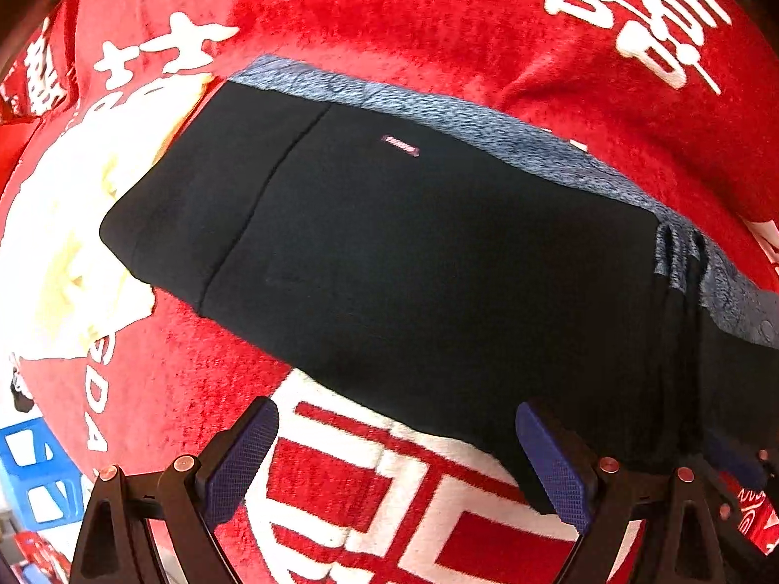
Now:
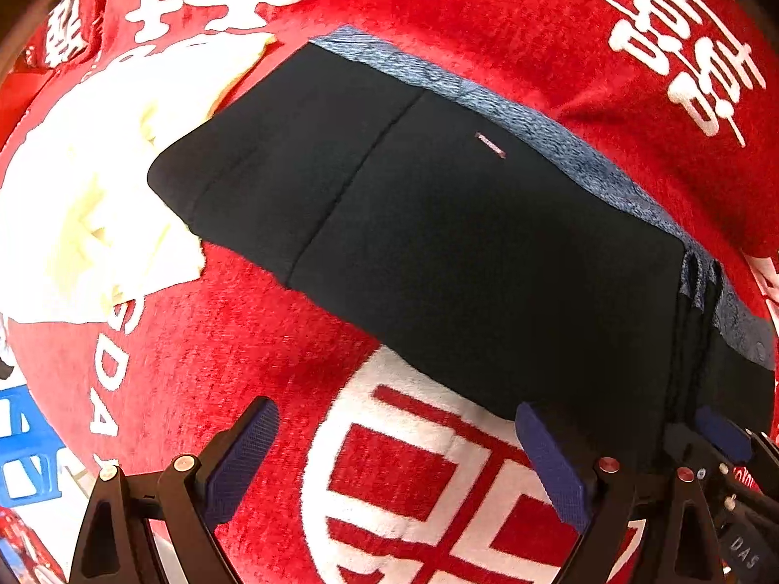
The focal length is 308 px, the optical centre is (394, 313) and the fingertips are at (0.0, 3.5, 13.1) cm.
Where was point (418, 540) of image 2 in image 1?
[364, 550]
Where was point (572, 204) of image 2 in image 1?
[507, 189]
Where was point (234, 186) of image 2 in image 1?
[160, 233]
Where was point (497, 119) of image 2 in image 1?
[407, 115]
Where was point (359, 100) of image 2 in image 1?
[265, 129]
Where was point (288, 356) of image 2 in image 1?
[219, 377]
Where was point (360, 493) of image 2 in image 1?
[296, 502]
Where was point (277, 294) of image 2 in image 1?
[207, 324]
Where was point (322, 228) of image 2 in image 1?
[226, 260]
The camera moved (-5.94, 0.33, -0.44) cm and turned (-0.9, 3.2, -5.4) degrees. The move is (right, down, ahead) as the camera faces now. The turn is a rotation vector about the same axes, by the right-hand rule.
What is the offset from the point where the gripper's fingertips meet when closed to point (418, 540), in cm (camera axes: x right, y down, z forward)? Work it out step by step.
Same point in image 1: (364, 550)
Lens distortion: too large to triangulate
Estimated depth ≈ 14.1 cm
Right of the camera ≈ 1.4 cm
Down from the camera ≈ 13.1 cm
Offset = (right, down, depth) - fingertips = (1.4, 13.1, 14.1) - (0.0, 3.5, 13.1) = (1.4, 9.6, 1.0) cm
Between the fingers? no
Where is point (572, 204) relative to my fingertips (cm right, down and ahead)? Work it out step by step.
Same point in image 1: (507, 189)
Lens distortion: too large to triangulate
Estimated depth ≈ 17.1 cm
Right of the camera ≈ 11.9 cm
Down from the camera ≈ -7.3 cm
Offset = (right, down, depth) - fingertips = (11.9, -7.3, 17.1) - (0.0, 3.5, 13.1) = (11.9, -10.8, 4.0) cm
Between the fingers? no
